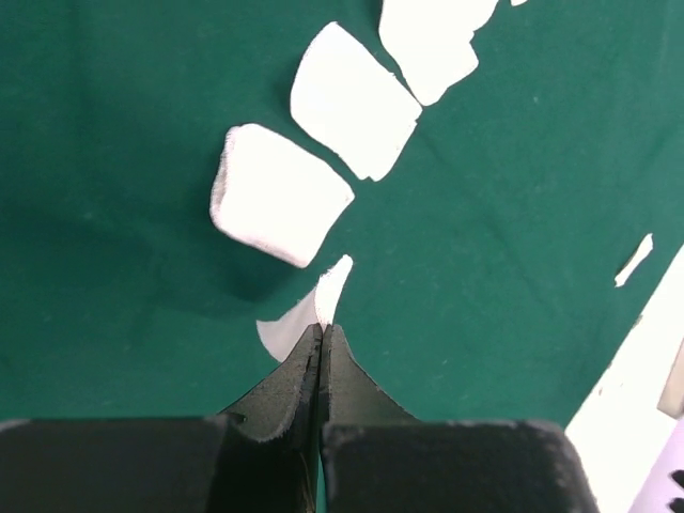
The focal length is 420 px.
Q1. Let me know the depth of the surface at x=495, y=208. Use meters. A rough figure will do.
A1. 0.29

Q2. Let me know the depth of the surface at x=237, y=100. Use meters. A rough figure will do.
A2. 0.17

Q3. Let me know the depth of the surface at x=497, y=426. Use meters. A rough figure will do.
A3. 0.03

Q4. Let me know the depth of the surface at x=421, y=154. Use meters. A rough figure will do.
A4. 0.24

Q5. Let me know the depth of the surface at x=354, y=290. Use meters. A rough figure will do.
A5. 0.24

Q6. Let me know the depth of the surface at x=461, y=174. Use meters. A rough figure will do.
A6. 0.26

